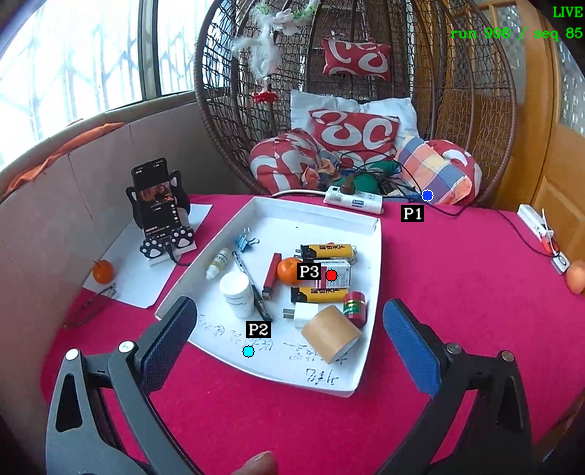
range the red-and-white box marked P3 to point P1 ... 451 mm
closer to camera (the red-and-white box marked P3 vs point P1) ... The red-and-white box marked P3
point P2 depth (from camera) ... 246 mm
